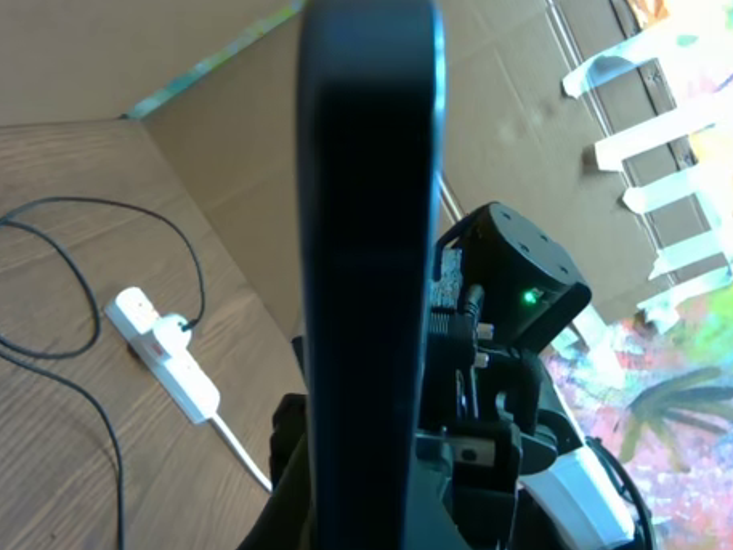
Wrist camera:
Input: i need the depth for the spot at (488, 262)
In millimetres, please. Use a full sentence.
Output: The camera sees the spot at (488, 262) at a depth of 248 mm.
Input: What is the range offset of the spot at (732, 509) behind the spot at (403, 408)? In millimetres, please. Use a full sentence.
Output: Relative to the camera, the spot at (732, 509) is deeper than the spot at (403, 408) by 1144 mm.
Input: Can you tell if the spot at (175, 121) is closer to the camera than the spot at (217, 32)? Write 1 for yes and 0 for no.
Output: 0
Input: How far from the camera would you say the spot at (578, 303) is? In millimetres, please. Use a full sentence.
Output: Seen from the camera, the spot at (578, 303) lies at a depth of 265 mm.
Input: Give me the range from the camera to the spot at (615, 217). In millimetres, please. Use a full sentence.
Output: Relative to the camera, the spot at (615, 217) sits at a depth of 1003 mm.
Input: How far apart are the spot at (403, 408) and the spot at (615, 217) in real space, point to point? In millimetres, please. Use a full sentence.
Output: A straight line from the spot at (403, 408) to the spot at (615, 217) would be 1068 mm long.
